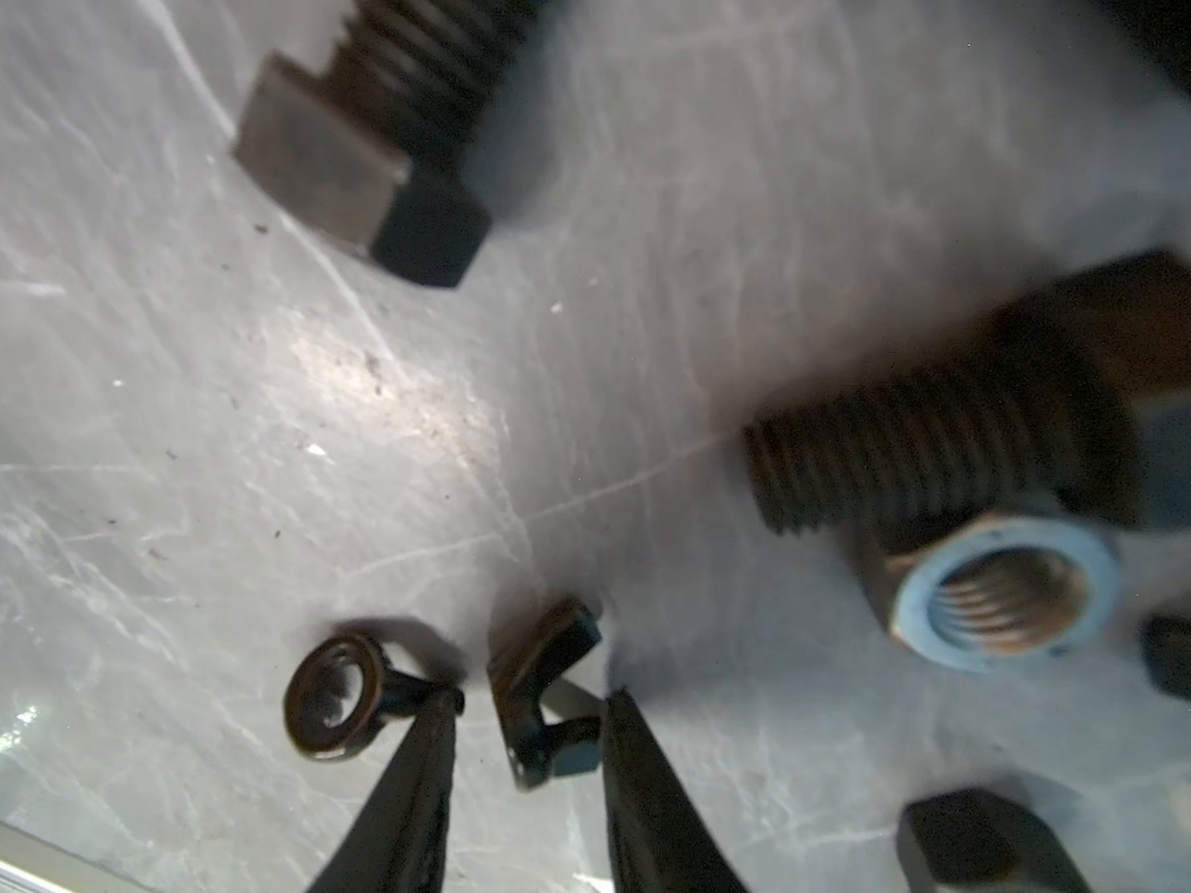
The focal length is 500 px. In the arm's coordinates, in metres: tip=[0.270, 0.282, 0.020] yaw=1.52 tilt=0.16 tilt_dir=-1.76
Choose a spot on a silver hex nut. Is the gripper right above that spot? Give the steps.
Silver hex nut: pixel (1004, 595)
Going straight down, the gripper lands at: (532, 723)
Gap right in the image ≈ 0.063 m
Gap up in the image ≈ 0.041 m
Image right, in the arm's axes = (cos(yaw), sin(yaw)) = (cos(1.52), sin(1.52)) = (0.051, 0.999)
Image up, in the arm's axes = (-sin(yaw), cos(yaw)) = (-0.999, 0.051)
Move = gap right × image right + gap up × image up = 0.063 × (0.051, 0.999) + 0.041 × (-0.999, 0.051) = (-0.038, 0.065) m
Target = tip + move = (0.270, 0.282) + (-0.038, 0.065) = (0.232, 0.347) m
Length of the move = √((-0.038)² + 0.065²) = 0.075 m
Lined up (within 0.02 m)? 0.075 ≥ 0.02, so no
